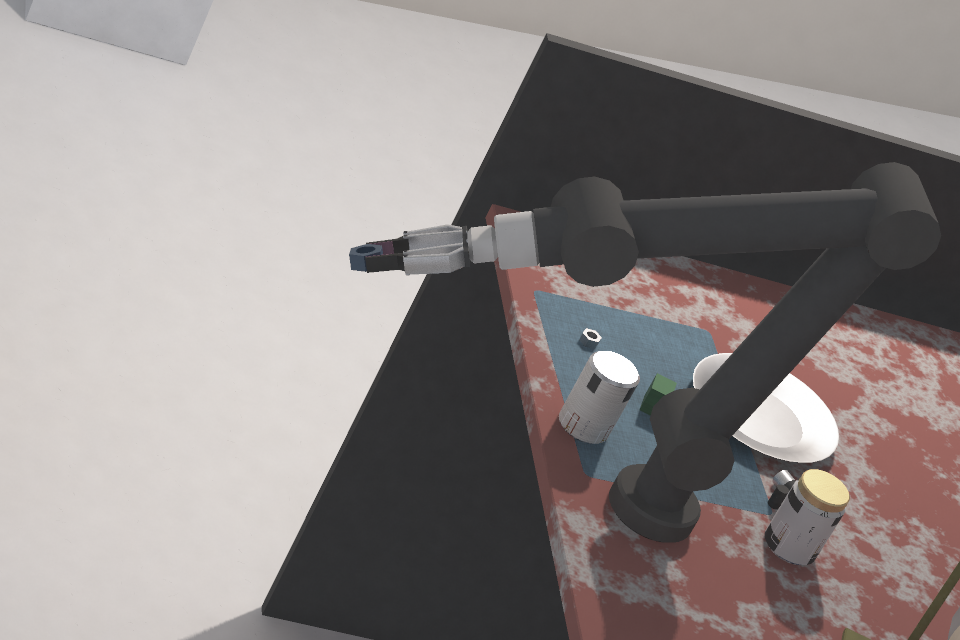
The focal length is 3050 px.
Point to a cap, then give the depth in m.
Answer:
(778, 496), 4.153 m

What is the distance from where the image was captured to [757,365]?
3.87 metres

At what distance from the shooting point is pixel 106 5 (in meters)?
6.17

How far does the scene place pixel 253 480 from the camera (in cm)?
531.2

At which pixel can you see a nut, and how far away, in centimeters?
[590, 338], 428.7 centimeters

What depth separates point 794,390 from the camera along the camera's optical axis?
4.39 m

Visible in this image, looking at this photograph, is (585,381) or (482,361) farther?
(482,361)

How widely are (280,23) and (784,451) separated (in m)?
2.59

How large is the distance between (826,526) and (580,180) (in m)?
0.65

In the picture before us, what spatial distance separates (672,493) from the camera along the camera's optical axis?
156.58 inches

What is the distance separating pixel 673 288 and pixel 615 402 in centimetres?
48.4

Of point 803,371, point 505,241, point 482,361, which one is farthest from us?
point 482,361

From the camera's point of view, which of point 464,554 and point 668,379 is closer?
point 668,379

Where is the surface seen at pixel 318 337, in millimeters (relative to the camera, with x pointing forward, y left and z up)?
(5724, 303, -33)

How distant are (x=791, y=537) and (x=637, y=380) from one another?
0.29 metres

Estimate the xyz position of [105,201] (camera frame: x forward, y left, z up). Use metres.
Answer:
(5.791, 0.711, 0.225)

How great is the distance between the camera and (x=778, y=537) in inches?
160.08

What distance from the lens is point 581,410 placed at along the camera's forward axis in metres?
4.08

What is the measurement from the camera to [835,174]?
181.80 inches
